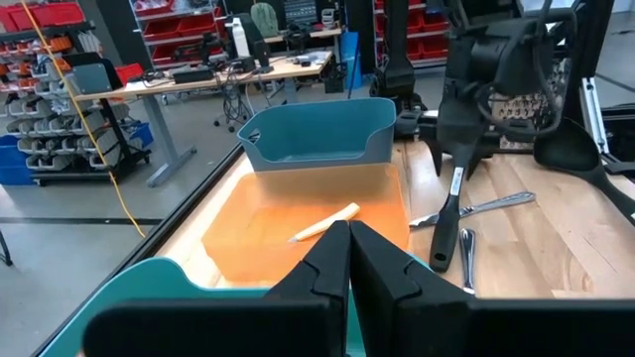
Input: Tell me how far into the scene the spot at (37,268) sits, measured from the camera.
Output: 189 cm
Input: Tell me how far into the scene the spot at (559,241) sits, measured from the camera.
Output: 41 cm
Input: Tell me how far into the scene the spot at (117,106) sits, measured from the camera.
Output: 283 cm
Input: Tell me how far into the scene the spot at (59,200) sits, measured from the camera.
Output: 265 cm
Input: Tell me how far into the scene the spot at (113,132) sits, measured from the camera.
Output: 279 cm
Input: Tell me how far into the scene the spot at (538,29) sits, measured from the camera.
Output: 32 cm
